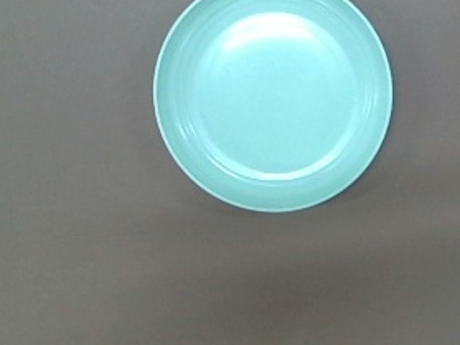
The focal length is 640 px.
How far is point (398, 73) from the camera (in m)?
0.55
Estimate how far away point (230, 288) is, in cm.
57.7
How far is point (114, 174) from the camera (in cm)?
56.3
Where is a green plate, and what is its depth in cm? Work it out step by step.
Location: (271, 83)
Opposite edges: (154, 93), (391, 93)
Apparent size = 391 - 154 = 237 px
Actual size ≈ 19.6 cm
Distance from the camera = focal length × actual size / apparent size = 640 × 19.6 / 237 = 52.9 cm
